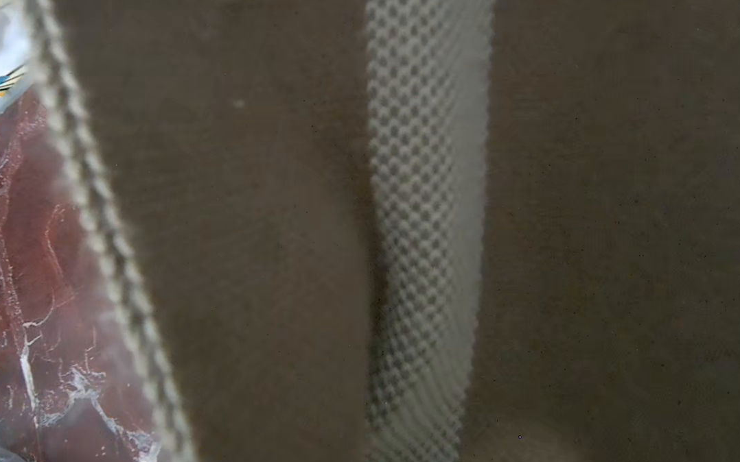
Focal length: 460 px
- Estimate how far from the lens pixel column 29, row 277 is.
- approximately 258 mm
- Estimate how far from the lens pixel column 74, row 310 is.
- approximately 238 mm
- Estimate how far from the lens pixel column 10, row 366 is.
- approximately 276 mm
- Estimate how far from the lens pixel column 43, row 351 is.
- approximately 256 mm
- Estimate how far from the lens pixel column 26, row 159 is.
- approximately 252 mm
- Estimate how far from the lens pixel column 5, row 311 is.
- approximately 274 mm
